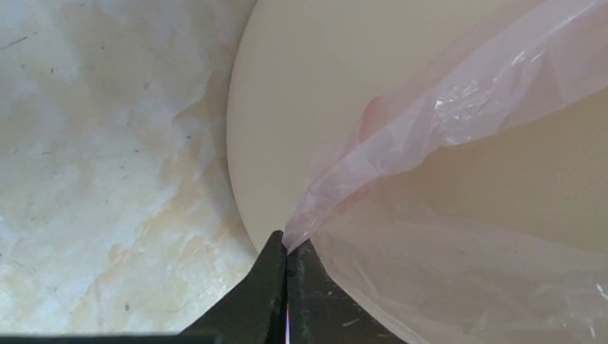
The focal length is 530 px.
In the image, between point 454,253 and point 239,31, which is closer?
point 454,253

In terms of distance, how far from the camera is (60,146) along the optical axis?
0.587 feet

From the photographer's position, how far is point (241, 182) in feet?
0.752

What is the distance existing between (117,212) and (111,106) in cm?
4.1

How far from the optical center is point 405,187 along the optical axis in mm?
175

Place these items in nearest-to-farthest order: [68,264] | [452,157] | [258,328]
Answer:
1. [258,328]
2. [452,157]
3. [68,264]

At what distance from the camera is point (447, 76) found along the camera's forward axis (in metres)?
0.162

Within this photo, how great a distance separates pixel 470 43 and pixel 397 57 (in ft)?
0.078

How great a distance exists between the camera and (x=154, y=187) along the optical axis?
20.9cm

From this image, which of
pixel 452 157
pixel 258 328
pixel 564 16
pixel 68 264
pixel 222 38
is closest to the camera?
pixel 258 328

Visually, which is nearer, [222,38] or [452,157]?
[452,157]

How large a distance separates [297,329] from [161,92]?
143 mm

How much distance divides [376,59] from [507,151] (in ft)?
0.169

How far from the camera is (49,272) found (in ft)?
0.610

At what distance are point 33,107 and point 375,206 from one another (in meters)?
0.117

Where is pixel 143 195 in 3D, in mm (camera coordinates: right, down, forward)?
(-63, 9, 206)

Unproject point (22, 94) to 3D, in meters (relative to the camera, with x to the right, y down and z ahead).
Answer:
(-0.091, -0.025, 0.167)

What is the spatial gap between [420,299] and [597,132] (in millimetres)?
79

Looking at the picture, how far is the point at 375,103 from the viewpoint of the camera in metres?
0.175

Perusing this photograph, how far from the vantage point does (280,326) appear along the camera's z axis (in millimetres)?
90

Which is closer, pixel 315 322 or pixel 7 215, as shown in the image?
pixel 315 322

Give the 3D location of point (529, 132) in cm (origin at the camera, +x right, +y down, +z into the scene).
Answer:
(6.6, -1.2, 15.7)

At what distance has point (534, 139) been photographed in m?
0.157
